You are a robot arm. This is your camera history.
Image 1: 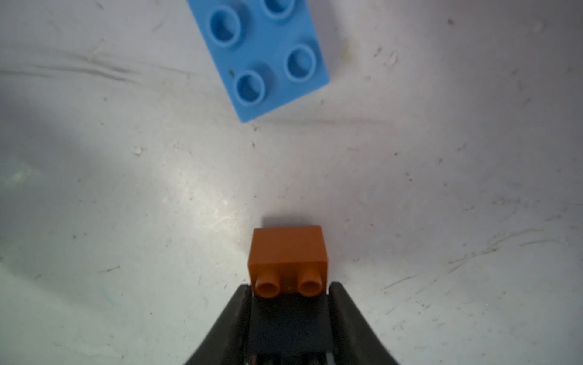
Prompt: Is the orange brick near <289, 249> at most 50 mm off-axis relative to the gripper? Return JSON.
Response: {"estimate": true}

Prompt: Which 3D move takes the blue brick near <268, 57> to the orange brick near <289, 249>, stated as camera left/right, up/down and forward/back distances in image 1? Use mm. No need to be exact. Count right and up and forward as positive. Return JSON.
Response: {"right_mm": 6, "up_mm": -61, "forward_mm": 22}

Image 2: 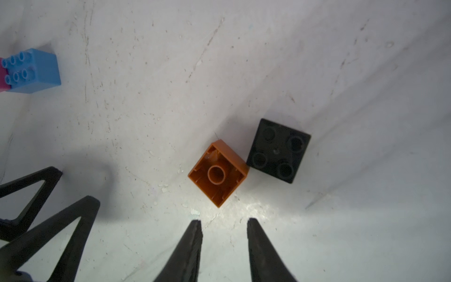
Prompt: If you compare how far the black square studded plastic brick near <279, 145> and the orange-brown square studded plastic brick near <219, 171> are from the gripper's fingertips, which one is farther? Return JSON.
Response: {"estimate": "black square studded plastic brick"}

